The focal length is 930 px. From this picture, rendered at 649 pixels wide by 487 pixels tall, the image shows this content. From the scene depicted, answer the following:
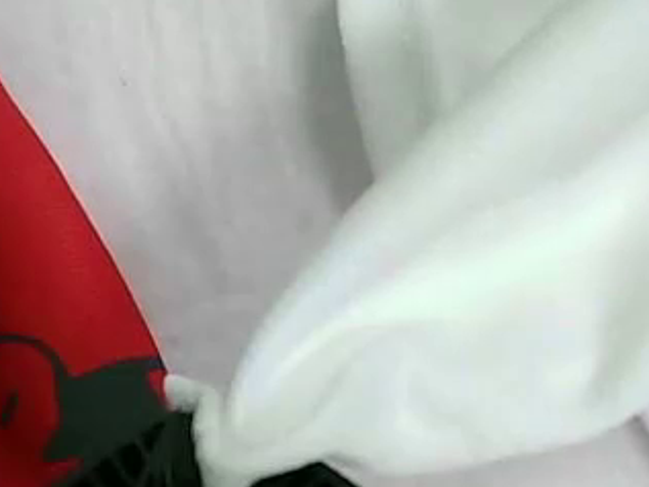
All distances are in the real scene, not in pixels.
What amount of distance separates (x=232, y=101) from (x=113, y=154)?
0.083 feet

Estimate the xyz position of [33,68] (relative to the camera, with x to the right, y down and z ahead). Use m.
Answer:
(-0.057, -0.034, 0.180)

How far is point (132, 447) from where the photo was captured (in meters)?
0.121

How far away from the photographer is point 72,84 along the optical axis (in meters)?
0.179

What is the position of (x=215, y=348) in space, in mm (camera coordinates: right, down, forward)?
(-21, 20, 177)

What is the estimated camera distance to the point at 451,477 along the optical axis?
167 millimetres

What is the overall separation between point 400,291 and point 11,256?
0.241ft

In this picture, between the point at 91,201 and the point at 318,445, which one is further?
the point at 91,201

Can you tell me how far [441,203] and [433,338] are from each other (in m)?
0.021

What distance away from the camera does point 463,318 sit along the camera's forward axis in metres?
0.145

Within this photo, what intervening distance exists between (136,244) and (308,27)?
5.2cm

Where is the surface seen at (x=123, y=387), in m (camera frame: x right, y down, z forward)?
(-0.036, 0.026, 0.163)

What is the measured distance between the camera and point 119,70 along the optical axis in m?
0.178

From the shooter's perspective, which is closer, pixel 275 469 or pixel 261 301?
pixel 275 469

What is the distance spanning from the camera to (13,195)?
167 mm

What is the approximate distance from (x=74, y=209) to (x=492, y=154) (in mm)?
76

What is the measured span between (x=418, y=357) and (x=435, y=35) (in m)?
0.058

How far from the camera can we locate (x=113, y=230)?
0.179 m

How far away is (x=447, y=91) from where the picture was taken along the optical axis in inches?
6.39

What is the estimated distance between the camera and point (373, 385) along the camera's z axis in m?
0.138
